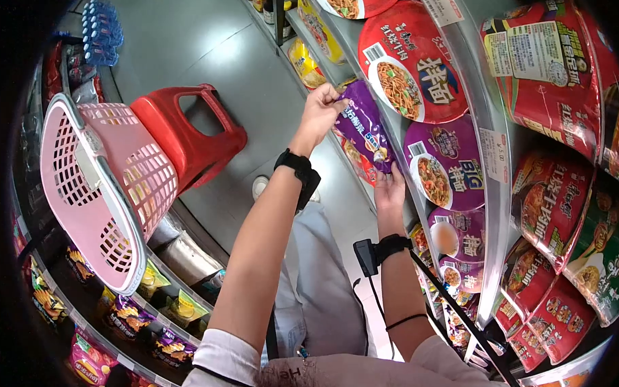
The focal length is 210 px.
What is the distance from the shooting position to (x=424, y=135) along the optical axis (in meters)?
0.299

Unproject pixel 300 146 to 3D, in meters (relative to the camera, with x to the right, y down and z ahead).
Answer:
(-0.014, -0.067, 0.294)

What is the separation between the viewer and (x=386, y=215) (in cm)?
38.5

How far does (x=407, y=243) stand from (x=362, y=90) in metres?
0.288

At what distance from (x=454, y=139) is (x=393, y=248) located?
0.726 ft

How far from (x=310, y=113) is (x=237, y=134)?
1.985ft

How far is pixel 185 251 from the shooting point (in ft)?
2.670

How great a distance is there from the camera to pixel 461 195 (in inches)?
11.81

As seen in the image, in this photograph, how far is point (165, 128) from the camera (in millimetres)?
415

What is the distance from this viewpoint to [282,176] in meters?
0.270

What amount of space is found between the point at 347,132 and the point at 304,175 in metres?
0.151

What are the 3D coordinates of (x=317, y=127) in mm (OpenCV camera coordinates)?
(11, -100, 307)

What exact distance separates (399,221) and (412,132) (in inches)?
6.69

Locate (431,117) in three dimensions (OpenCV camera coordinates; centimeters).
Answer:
(18.0, -11.6, 25.9)

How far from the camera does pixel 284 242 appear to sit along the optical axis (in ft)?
0.838

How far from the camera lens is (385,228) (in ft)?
1.239

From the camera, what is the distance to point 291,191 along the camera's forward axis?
0.892ft
